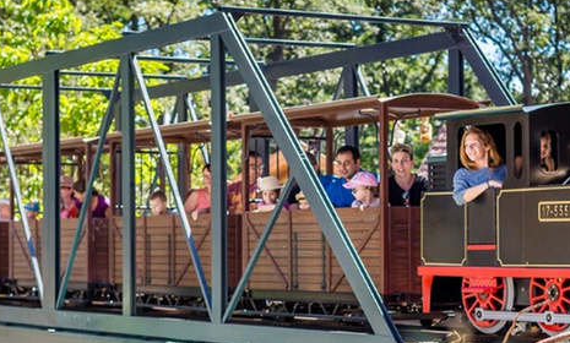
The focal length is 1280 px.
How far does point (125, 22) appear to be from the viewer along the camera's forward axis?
124ft

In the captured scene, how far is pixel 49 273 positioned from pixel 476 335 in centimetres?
682

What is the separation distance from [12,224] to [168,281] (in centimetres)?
448

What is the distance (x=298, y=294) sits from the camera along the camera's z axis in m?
13.8

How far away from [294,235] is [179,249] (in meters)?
2.50

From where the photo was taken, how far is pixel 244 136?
14509mm

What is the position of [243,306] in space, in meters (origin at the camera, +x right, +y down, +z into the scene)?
(-0.49, 1.60, 15.16)

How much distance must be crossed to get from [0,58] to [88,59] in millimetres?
7310

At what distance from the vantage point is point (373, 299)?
454 inches

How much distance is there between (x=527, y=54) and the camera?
37.0 meters

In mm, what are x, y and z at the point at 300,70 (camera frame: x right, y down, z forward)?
(231, -1458, 18494)

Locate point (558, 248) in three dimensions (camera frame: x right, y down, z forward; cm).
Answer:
(252, 71, 1169)

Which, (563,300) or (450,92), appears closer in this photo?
(563,300)

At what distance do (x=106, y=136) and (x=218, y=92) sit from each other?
300cm

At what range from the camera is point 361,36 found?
4046 centimetres

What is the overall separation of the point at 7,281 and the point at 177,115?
4160mm

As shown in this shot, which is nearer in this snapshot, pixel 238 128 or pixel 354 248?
pixel 354 248

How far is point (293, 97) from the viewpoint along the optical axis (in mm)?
37767

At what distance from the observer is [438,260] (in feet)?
41.3

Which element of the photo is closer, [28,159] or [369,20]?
[369,20]

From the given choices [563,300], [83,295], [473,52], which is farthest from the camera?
[83,295]

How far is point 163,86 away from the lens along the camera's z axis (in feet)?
69.1

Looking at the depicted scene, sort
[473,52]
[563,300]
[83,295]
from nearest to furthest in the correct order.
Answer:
[563,300] < [473,52] < [83,295]
